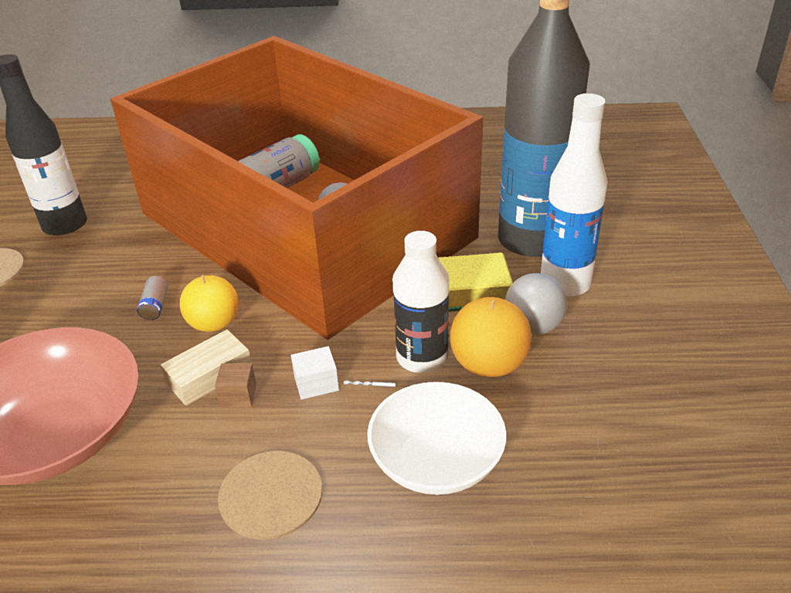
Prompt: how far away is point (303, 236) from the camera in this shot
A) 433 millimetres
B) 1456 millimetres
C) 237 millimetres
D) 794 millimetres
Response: D

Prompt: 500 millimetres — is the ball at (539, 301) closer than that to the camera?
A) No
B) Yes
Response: A

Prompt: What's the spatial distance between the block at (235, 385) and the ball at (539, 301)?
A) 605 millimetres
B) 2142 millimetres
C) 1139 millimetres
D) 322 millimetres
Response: D

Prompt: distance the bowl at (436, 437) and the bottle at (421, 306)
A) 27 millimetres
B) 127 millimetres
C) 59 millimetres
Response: B

